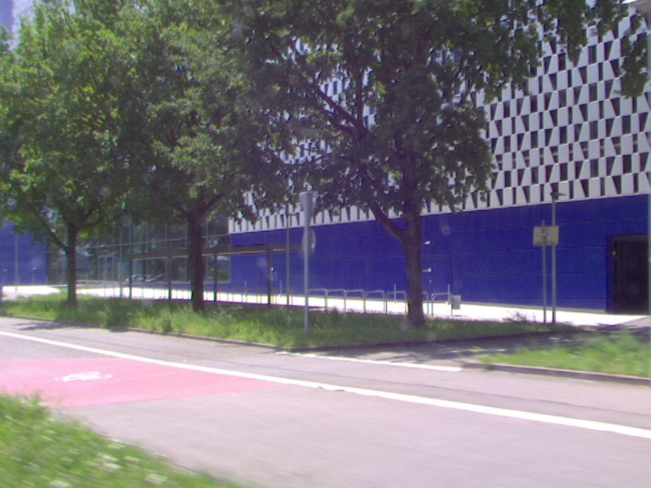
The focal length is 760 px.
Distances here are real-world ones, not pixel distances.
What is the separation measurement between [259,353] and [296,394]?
5.41 meters

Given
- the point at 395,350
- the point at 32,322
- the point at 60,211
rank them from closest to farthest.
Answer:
the point at 395,350 → the point at 32,322 → the point at 60,211

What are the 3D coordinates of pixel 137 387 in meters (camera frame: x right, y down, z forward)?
(-2.64, 1.95, 10.95)

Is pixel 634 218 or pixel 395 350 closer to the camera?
pixel 395 350

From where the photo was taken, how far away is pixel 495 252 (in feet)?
112

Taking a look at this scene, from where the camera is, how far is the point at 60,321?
25014 mm

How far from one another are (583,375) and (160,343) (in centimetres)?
1030

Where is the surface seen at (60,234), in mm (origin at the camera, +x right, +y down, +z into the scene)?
(-13507, -440, 39959)

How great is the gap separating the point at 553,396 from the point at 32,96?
927 inches

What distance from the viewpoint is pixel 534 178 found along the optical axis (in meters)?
39.4

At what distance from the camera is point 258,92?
707 inches

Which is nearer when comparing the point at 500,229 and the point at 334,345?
the point at 334,345

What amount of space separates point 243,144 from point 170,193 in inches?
338

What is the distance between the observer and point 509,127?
33711 millimetres

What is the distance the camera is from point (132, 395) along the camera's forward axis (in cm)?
1013

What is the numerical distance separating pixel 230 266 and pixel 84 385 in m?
38.4

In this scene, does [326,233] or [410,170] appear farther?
[326,233]

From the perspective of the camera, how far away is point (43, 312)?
27.8 m

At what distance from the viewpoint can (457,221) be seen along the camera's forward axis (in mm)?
35890

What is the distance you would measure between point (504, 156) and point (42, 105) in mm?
19137

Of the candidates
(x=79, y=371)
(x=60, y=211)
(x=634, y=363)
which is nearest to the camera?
(x=634, y=363)

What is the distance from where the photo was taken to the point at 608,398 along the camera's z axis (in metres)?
8.34

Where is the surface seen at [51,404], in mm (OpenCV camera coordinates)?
(-3406, 1923, 9714)
